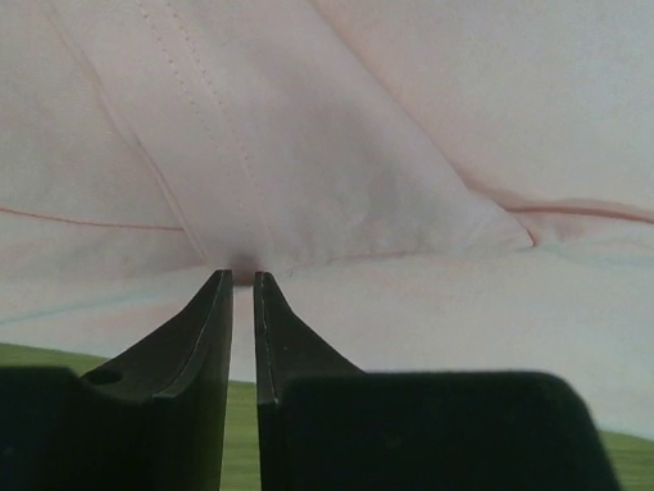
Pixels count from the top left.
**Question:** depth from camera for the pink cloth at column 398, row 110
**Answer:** ~14.0 cm

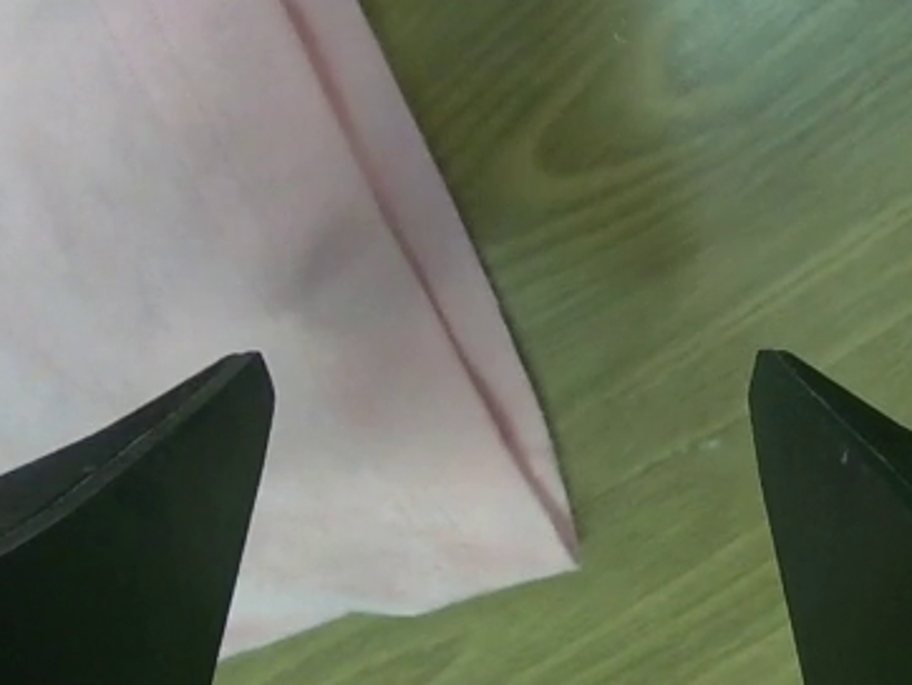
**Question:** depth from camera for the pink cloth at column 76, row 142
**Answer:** ~15.1 cm

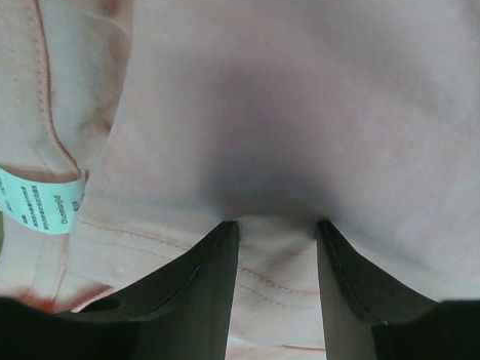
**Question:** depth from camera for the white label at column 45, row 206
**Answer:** ~14.1 cm

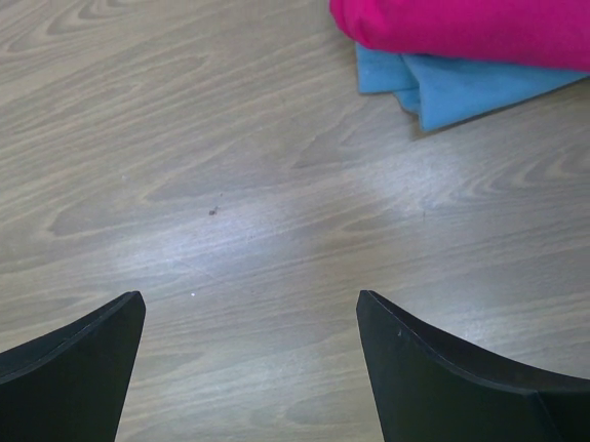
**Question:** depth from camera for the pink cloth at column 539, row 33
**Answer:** ~21.1 cm

